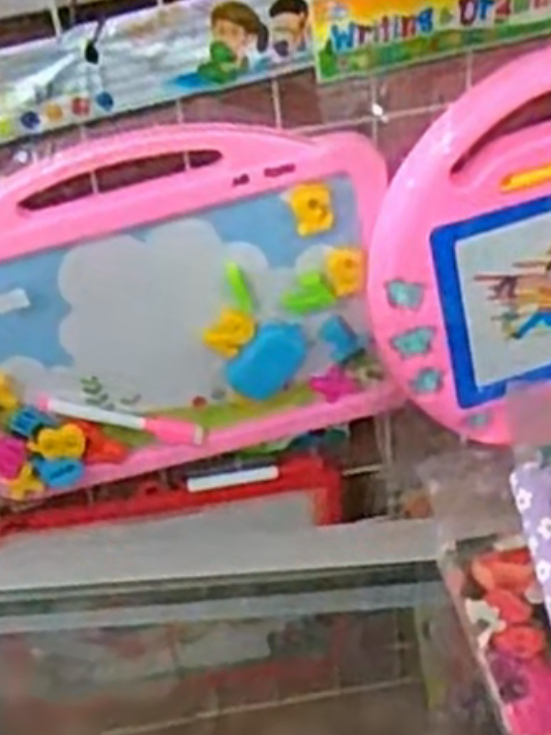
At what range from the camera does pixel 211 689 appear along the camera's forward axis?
0.977 m

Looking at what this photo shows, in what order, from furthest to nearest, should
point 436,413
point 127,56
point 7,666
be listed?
point 7,666, point 436,413, point 127,56

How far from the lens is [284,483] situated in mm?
876

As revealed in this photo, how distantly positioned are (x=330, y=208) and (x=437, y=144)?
0.073 metres

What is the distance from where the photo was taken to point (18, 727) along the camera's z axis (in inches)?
37.05

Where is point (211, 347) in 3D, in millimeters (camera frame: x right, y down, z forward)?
(-42, -12, 782)

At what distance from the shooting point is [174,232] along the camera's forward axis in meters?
0.737

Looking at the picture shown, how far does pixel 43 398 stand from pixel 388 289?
0.772ft

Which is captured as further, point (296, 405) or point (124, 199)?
point (296, 405)

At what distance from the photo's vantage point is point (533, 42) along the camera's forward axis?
2.298 ft

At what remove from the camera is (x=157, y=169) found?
717 millimetres

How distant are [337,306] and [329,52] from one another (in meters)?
0.164

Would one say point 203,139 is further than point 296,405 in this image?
No

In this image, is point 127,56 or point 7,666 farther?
point 7,666

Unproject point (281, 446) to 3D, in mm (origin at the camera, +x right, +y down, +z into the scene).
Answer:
(4, 58, 855)

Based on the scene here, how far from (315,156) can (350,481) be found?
0.875 feet

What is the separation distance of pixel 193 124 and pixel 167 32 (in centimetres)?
5.6

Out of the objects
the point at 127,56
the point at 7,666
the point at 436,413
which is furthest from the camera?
the point at 7,666

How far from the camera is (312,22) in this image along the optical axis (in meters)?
0.663

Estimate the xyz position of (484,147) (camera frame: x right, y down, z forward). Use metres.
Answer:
(0.123, -0.128, 0.717)

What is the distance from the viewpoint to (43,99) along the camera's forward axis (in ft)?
2.211

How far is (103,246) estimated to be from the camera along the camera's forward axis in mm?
734

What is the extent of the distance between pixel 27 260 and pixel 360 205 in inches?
7.97
